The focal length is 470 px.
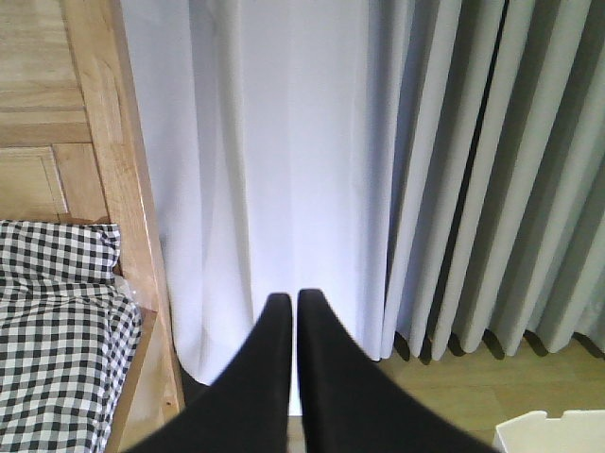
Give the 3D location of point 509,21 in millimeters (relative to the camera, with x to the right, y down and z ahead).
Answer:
(393, -342, 863)

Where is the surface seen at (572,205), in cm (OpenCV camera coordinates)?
(63.9, -0.6, 108.6)

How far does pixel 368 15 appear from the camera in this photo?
0.786 meters

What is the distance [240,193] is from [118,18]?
34.4cm

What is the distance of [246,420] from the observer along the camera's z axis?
0.066 metres

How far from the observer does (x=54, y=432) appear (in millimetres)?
557

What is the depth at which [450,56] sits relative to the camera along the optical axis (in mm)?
907

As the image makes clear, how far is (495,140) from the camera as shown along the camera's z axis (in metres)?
0.993

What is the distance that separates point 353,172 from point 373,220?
8.06 inches

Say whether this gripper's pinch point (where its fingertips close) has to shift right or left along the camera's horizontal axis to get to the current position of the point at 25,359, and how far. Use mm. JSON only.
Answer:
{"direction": "left", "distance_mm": 356}

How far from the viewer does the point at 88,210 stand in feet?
2.650

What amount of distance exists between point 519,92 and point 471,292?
20.65 inches

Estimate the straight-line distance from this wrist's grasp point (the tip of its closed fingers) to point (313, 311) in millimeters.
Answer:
18

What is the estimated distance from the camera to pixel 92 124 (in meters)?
0.728

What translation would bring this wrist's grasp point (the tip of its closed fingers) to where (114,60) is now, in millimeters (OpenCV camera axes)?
(-262, -246, 569)

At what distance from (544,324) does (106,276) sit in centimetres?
117.0

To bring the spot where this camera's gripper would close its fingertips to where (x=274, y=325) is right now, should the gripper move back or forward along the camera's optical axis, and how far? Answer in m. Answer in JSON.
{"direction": "back", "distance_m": 0.023}

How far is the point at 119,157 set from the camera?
0.754 metres

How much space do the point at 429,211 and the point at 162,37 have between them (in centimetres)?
70.3

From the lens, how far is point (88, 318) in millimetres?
687

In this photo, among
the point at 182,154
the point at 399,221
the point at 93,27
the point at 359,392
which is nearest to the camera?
the point at 359,392

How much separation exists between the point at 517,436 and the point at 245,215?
543mm

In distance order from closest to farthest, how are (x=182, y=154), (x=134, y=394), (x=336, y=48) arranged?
(x=134, y=394)
(x=336, y=48)
(x=182, y=154)

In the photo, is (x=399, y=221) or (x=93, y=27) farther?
(x=399, y=221)

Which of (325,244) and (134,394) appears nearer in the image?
(134,394)

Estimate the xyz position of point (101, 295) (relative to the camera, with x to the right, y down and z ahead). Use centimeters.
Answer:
(-31.3, 14.4, 76.7)

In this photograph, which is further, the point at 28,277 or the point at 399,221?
the point at 399,221
